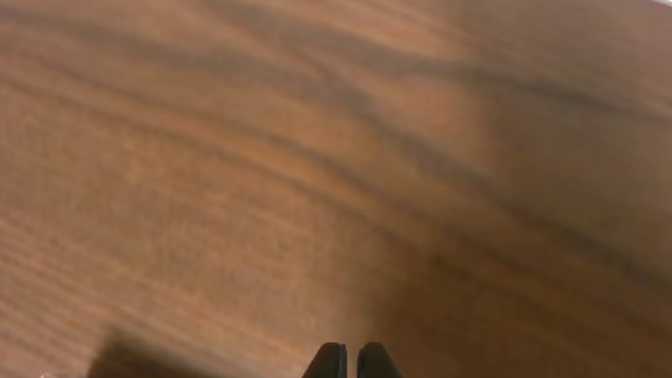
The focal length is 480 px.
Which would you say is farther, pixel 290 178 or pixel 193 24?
pixel 193 24

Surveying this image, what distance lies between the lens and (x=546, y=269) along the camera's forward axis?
0.603ft

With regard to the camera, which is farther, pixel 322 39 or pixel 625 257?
pixel 322 39

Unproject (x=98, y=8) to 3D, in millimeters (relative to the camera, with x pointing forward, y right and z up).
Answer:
(241, -117, 89)

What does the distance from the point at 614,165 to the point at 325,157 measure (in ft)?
0.40

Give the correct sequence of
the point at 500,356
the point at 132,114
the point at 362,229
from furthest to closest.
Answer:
the point at 132,114 → the point at 362,229 → the point at 500,356

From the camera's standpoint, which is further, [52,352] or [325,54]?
[325,54]

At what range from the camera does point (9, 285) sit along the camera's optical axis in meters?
0.19

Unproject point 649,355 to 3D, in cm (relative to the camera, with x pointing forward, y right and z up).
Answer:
(17.0, 11.4, -6.1)

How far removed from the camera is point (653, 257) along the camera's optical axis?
0.18 m

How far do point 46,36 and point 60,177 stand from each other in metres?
0.08

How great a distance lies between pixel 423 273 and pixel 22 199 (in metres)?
0.17

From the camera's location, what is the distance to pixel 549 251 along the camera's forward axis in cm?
18.6

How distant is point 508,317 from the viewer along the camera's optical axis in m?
0.18

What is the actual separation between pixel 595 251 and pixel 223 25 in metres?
0.19

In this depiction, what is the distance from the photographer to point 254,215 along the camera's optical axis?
0.649 feet

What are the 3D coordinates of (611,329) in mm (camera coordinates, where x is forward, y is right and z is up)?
(174, 103, -52)

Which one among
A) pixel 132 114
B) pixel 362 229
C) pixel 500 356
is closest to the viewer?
pixel 500 356

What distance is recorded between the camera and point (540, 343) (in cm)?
17.4

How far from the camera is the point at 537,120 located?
20.7 centimetres

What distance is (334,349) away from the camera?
8.7cm

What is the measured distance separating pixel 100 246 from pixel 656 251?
0.22 meters

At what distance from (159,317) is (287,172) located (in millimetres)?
76
